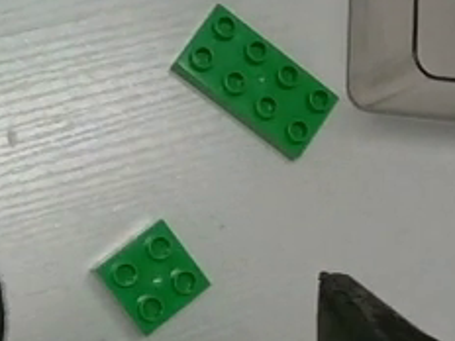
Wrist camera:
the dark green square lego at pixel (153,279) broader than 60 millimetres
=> no
